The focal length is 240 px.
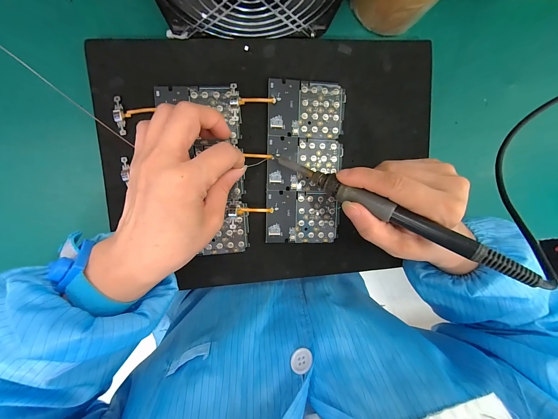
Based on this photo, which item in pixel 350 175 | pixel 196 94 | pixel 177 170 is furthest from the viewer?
pixel 196 94

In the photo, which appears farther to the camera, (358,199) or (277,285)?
(277,285)

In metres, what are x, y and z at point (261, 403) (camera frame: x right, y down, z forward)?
(-0.014, 0.149, 0.186)

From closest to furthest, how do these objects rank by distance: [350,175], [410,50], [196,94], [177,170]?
[177,170] < [350,175] < [196,94] < [410,50]

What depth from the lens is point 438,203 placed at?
165 millimetres

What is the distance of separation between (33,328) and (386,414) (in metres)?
0.233

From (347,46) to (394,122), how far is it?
0.093 metres

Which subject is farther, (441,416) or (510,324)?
(510,324)

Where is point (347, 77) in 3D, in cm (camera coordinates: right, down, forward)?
(7.2, -13.8, 25.3)

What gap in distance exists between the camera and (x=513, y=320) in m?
0.242

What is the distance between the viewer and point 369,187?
18.2 centimetres

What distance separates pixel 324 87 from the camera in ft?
0.815

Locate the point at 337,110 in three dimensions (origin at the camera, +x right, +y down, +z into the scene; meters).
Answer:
(0.061, -0.103, 0.252)

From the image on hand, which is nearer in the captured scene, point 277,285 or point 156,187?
point 156,187

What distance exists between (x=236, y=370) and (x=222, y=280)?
3.40 inches

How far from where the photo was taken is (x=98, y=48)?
0.719 feet

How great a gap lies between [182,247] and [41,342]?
3.54 inches

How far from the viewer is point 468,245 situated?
0.155 metres

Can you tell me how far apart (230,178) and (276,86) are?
0.364 ft

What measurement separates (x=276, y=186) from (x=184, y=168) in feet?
0.382

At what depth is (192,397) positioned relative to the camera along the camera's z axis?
180mm

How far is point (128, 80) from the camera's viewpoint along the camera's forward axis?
22.8 cm

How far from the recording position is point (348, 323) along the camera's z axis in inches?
9.14
